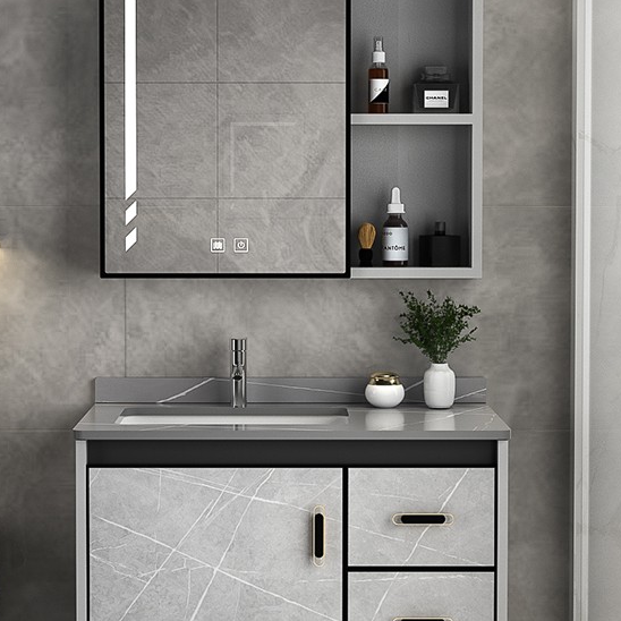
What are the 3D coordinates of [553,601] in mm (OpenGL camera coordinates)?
(599, -716, -2555)

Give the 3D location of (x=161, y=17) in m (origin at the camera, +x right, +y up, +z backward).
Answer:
(-0.34, 0.67, -2.32)

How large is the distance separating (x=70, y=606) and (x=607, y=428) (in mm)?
1351

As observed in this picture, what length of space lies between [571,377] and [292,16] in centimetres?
109

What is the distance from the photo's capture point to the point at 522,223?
2504mm

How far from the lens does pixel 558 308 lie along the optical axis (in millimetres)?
2524

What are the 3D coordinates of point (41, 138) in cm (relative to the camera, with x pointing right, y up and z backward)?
(-65, 41, -246)

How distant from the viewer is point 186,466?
7.03 ft

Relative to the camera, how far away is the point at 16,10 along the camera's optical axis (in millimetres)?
2435

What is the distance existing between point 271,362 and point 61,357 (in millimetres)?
512

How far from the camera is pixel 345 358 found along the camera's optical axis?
2.51 metres

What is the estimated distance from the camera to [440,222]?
246cm

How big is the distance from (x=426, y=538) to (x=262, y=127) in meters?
0.98

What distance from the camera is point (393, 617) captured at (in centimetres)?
216

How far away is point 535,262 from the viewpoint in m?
2.51

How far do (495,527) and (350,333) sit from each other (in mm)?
604

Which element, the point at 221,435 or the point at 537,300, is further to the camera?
the point at 537,300

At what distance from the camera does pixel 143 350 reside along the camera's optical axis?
2498 millimetres

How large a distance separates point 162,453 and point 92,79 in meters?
0.93
